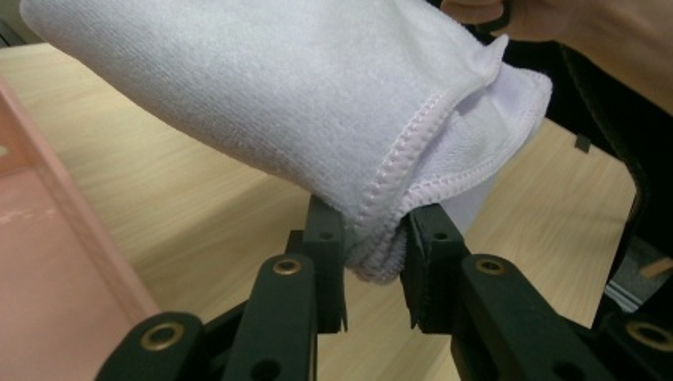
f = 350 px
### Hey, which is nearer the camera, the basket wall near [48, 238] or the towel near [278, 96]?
the towel

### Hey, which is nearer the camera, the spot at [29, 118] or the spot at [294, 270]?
the spot at [294, 270]

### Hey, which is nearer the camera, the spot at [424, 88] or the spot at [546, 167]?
the spot at [424, 88]

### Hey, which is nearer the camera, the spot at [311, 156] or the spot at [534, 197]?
the spot at [311, 156]

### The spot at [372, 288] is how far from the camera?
27.6 centimetres

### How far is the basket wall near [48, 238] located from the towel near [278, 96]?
25.2 centimetres

